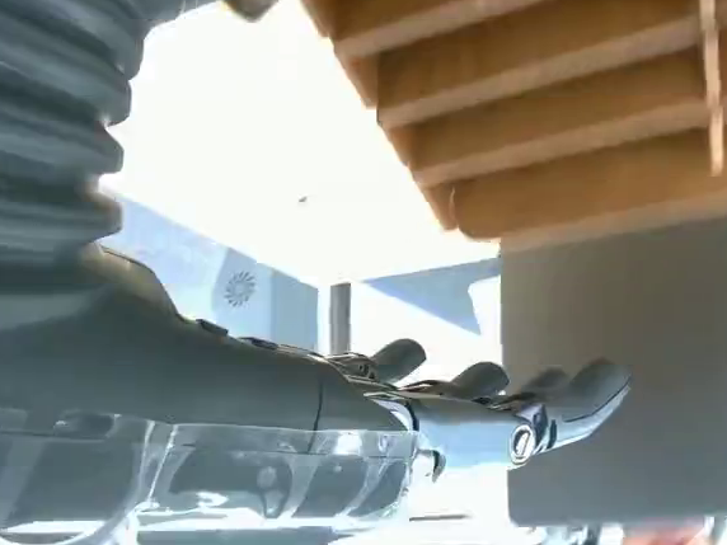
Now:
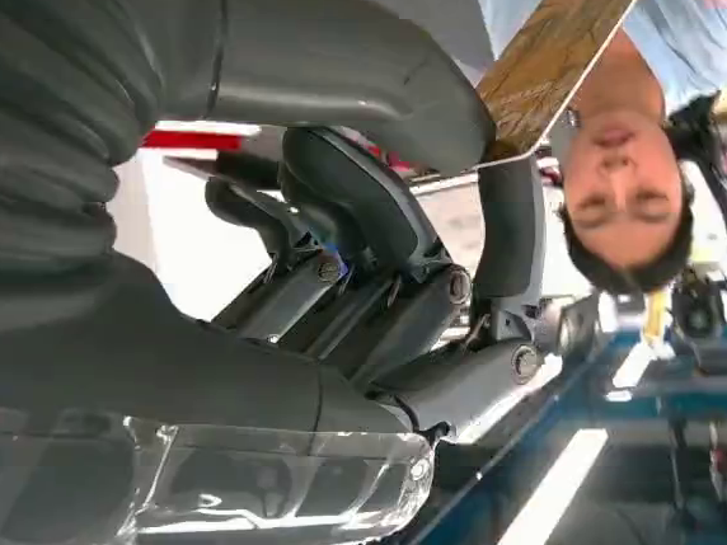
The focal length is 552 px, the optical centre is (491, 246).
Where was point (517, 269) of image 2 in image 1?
moved
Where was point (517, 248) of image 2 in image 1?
moved
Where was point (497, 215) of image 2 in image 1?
moved
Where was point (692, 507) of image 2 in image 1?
out of view
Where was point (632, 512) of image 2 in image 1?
out of view
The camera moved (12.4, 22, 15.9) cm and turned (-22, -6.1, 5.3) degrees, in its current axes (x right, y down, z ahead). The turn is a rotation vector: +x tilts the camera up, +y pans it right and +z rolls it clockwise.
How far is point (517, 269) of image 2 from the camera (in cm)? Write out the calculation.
Same point in image 1: it moved, so can't triangulate
Estimated depth ~ 13.1 cm
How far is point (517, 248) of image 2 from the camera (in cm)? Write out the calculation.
Same point in image 1: it moved, so can't triangulate
Estimated depth ~ 13.2 cm
